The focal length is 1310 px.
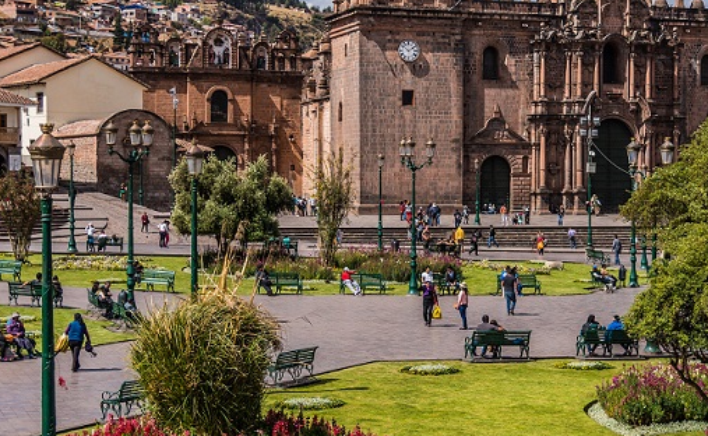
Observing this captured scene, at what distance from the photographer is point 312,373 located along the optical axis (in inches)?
910

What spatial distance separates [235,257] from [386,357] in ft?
51.2

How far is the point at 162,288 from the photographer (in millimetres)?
34221

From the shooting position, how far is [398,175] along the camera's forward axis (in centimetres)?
5917

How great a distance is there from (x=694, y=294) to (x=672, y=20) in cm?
5116

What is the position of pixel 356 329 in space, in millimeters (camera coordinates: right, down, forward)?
(67, 2452, 28968)

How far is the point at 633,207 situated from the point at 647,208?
175 cm

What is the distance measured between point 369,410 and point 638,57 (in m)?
46.4

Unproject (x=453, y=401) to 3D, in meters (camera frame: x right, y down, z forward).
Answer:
(1.62, 3.00, 21.34)

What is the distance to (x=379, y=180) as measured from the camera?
56.1 metres

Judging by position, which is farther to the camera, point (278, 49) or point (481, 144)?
point (278, 49)

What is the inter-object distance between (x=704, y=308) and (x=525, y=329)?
13.5 m

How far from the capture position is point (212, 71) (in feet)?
244

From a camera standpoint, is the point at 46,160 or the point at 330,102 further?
the point at 330,102

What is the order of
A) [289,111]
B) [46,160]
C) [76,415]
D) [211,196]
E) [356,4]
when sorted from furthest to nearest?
[289,111] > [356,4] > [211,196] > [76,415] > [46,160]

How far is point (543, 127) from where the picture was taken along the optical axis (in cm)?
6164

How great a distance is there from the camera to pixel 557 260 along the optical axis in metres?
46.4

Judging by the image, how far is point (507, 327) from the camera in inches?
1170

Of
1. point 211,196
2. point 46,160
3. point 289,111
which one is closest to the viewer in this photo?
point 46,160

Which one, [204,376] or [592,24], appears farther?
[592,24]

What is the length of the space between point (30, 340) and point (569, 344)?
432 inches

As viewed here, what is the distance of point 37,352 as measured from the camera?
25.4m

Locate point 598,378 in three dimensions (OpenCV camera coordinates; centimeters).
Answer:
(449, 294, 2384)
